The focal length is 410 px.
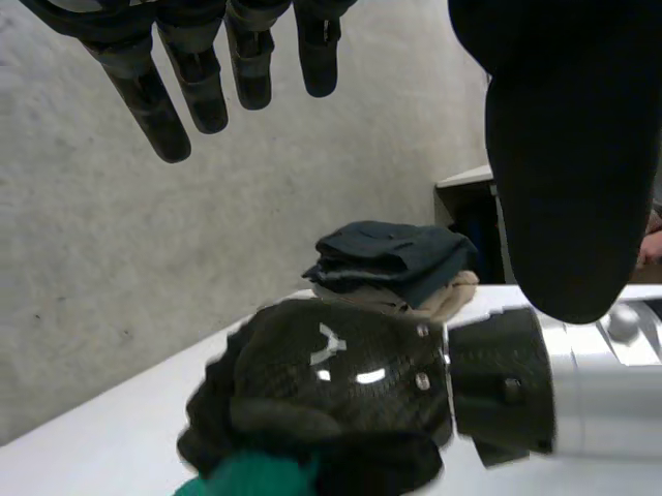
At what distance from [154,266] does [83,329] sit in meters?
0.157

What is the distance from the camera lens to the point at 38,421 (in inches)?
23.10

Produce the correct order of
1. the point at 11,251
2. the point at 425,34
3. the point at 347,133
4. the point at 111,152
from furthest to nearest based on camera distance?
the point at 425,34 > the point at 347,133 > the point at 111,152 > the point at 11,251

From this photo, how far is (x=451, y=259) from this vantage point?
0.585 m

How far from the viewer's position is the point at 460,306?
66.4 centimetres

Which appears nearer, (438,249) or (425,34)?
(438,249)

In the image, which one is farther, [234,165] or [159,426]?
[234,165]

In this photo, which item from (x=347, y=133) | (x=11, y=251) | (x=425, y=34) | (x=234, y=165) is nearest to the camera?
(x=11, y=251)

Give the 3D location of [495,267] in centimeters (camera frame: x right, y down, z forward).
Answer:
(79.2, 7.6, 195.7)

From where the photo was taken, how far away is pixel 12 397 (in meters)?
0.564

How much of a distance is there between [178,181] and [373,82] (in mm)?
890

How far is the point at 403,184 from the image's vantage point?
155.7 cm

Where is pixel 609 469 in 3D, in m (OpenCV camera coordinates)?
(0.214, 0.169, 0.311)

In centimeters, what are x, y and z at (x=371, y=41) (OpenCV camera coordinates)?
(13.9, -73.5, 141.2)

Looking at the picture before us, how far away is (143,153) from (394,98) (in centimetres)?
105.8

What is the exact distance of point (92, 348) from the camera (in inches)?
25.55

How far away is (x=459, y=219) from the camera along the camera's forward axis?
6.474ft

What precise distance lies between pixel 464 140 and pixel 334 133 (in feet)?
3.921

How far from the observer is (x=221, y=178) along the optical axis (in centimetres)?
87.4

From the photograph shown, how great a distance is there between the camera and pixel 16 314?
0.571m

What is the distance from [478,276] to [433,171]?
0.571 m

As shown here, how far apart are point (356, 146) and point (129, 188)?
2.520ft

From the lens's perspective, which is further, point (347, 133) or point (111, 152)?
point (347, 133)
